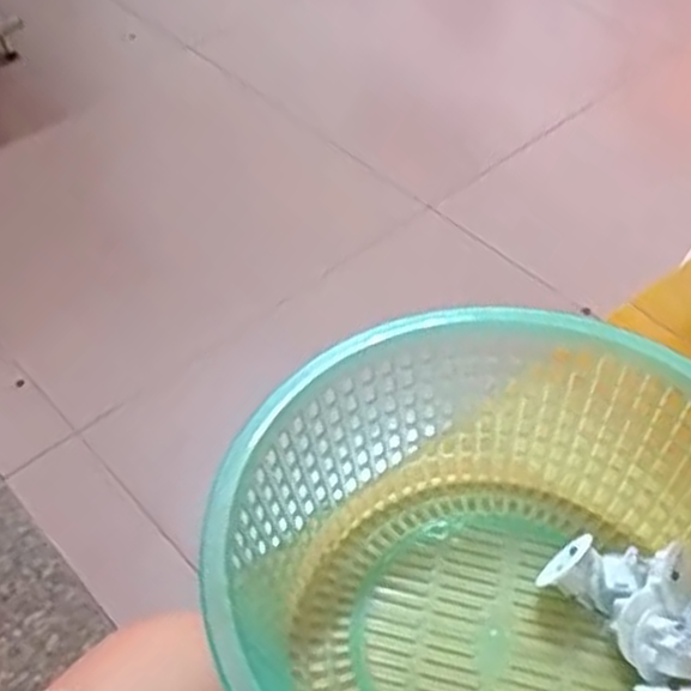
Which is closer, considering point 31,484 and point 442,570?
point 442,570

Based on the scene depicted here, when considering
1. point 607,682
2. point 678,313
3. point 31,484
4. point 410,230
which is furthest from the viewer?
point 410,230

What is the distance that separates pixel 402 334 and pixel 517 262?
1.17 metres

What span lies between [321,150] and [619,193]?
0.67 metres

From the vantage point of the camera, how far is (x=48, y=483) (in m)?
1.22

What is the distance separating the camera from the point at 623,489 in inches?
18.34

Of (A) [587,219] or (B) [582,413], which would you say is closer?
(B) [582,413]

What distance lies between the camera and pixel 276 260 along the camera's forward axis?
211.5cm

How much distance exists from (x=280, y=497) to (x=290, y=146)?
5.432ft

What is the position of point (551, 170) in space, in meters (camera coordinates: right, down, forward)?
(0.345, -0.293, 1.620)

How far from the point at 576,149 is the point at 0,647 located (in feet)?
3.91

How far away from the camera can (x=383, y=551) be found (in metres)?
0.47

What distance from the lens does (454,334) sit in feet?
1.45

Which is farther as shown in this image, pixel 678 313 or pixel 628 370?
pixel 678 313

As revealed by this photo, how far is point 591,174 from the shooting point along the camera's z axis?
5.366ft

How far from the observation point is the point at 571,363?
0.45 m

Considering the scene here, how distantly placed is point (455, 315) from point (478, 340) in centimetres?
1.6

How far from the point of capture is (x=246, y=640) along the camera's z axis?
0.35 meters

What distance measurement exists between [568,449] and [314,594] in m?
0.14

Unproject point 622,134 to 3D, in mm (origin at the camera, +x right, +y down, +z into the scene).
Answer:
(474, -362, 1663)

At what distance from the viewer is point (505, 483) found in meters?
0.49

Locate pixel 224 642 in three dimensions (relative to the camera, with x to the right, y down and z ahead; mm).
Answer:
(-43, 106, 340)

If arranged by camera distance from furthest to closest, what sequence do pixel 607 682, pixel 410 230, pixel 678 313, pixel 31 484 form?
pixel 410 230, pixel 31 484, pixel 678 313, pixel 607 682
